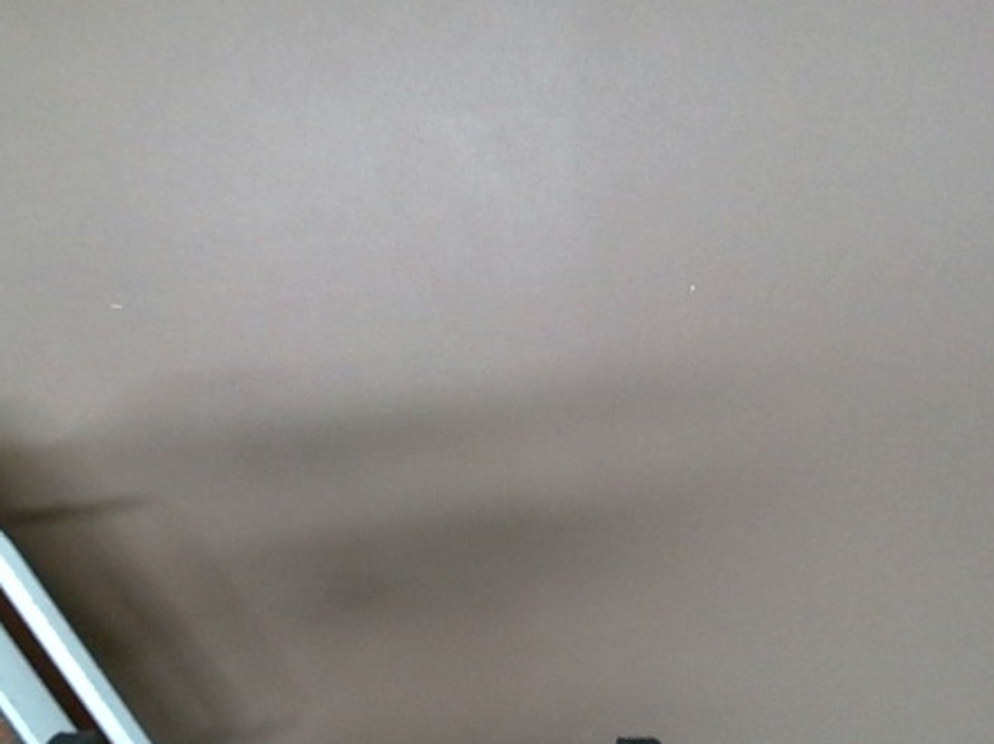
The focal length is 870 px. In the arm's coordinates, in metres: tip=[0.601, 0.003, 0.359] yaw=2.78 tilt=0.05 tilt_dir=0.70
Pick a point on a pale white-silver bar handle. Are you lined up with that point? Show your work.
Pale white-silver bar handle: pixel (75, 661)
Going straight down, the gripper lands at: (407, 386)
Offset right in the image ≈ -0.136 m
Offset up in the image ≈ -0.085 m
Image right, in the arm's axes = (cos(yaw), sin(yaw)) = (cos(2.78), sin(2.78)) = (-0.935, 0.354)
Image up, in the arm's axes = (-sin(yaw), cos(yaw)) = (-0.354, -0.935)
Move = offset right × image right + offset up × image up = -0.136 × (-0.935, 0.354) + (-0.085) × (-0.354, -0.935) = (0.157, 0.031) m
Goal = tip + move = (0.601, 0.003) + (0.157, 0.031) = (0.758, 0.034) m
Length of the move = √(0.157² + 0.031²) = 0.160 m
Lined up (within 0.02 m)? 0.160 ≥ 0.02, so no
